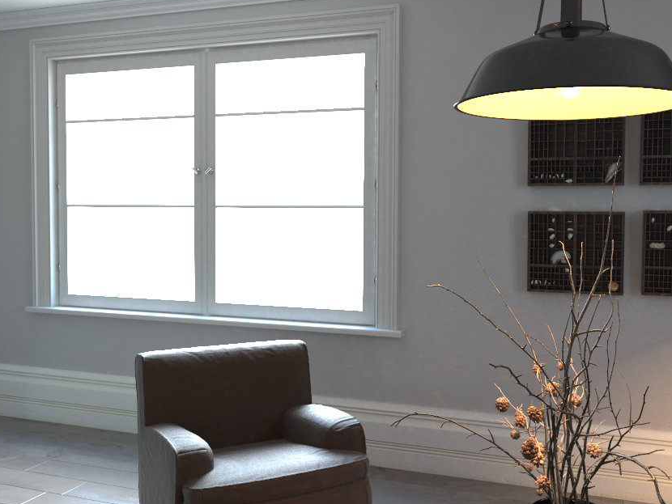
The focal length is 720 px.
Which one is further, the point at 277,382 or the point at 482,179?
the point at 482,179

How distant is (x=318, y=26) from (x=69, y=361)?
276cm

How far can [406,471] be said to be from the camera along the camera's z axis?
13.0 feet

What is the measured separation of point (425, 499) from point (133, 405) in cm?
207

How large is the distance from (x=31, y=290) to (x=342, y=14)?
9.30 ft

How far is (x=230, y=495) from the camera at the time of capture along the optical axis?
2610mm

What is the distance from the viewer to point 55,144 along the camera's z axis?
16.1ft

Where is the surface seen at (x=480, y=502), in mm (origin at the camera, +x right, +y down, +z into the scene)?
(713, 1237, 3529)

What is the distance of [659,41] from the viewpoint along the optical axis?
11.2 feet

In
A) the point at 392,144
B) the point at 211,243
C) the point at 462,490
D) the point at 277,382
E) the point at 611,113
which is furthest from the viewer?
the point at 211,243

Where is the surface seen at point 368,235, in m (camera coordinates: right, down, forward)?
(0.19, -0.09, 4.08)

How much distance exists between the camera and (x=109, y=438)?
4564 mm

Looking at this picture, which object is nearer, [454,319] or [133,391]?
[454,319]

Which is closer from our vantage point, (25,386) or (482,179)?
(482,179)

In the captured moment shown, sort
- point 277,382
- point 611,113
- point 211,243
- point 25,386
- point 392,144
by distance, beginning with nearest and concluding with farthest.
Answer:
point 611,113 < point 277,382 < point 392,144 < point 211,243 < point 25,386

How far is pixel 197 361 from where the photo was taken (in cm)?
326

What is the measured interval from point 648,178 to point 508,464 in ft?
5.38

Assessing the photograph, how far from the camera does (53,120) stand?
488 cm

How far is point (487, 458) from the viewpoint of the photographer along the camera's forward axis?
381cm

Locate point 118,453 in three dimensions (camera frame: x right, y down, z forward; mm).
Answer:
(-1275, 1184, 4294)

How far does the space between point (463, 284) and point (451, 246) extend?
8.5 inches

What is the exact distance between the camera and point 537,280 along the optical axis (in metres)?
3.69

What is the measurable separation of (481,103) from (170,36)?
3.22 m
